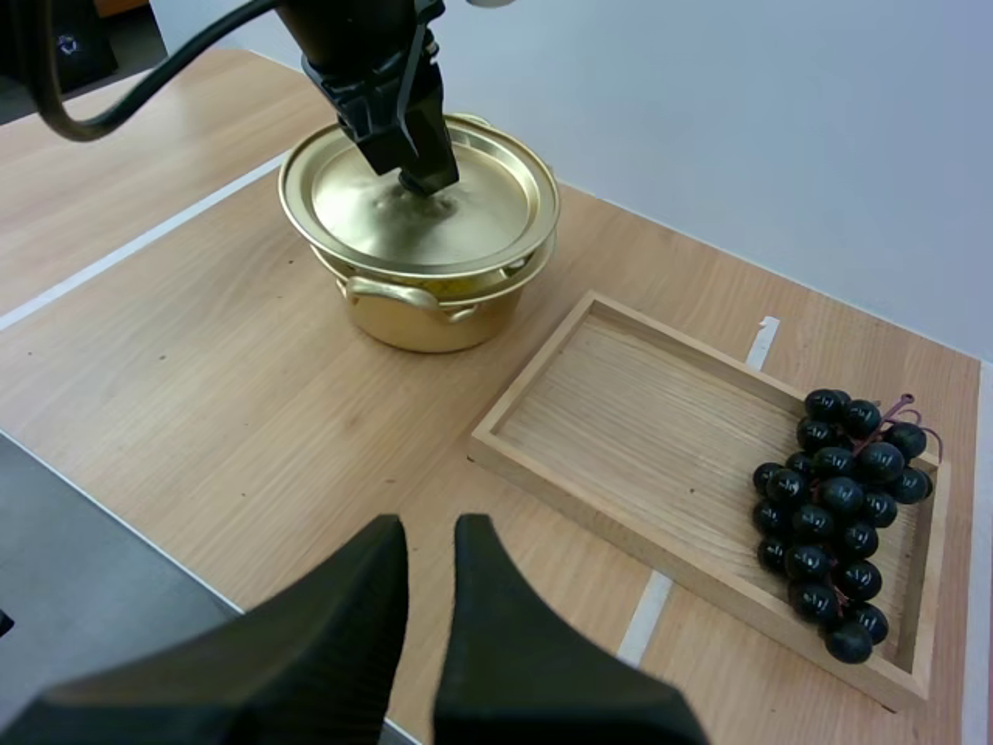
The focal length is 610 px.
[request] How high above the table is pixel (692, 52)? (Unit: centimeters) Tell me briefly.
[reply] Its height is 14.4 centimeters.
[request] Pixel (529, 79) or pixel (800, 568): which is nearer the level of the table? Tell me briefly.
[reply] It's pixel (800, 568).
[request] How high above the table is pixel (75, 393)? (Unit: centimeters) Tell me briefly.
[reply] It's 0.0 centimeters up.
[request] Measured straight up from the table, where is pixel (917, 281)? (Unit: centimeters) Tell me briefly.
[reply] Its height is 4.2 centimeters.
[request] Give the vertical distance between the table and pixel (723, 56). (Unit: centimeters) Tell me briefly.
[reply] It's 14.9 centimeters up.
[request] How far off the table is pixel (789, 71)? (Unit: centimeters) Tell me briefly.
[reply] Its height is 15.3 centimeters.
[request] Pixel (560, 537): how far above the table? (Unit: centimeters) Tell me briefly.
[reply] It's 0.0 centimeters up.
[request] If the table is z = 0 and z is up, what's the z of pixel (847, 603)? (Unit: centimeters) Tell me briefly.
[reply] Its height is 3.1 centimeters.
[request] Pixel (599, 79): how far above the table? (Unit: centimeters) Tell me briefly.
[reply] It's 10.3 centimeters up.
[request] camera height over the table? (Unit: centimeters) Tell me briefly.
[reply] The camera is at 32.0 centimeters.
